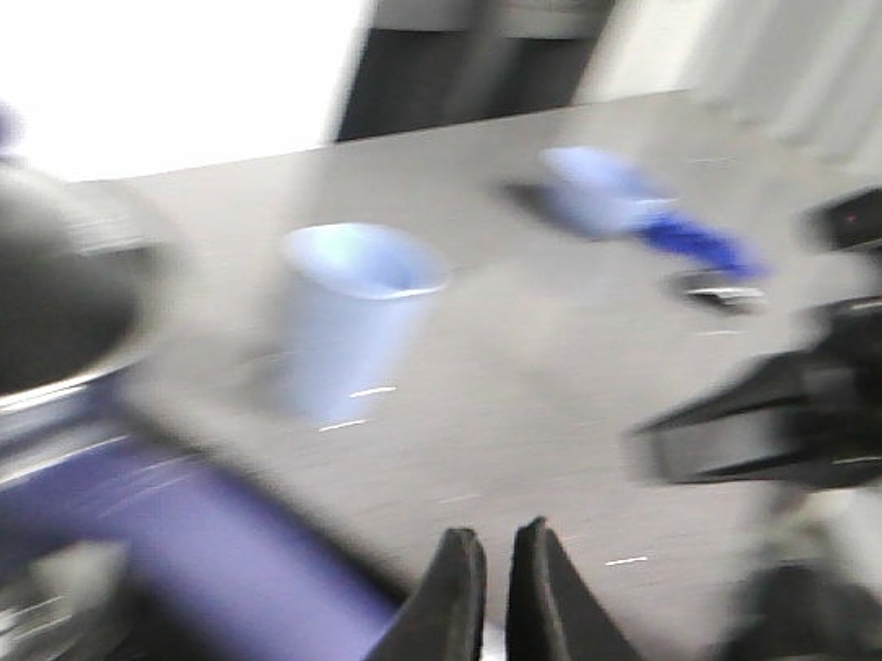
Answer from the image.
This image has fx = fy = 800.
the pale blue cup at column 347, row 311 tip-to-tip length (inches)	5.0
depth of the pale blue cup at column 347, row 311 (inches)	18.3
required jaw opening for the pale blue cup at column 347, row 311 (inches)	3.3
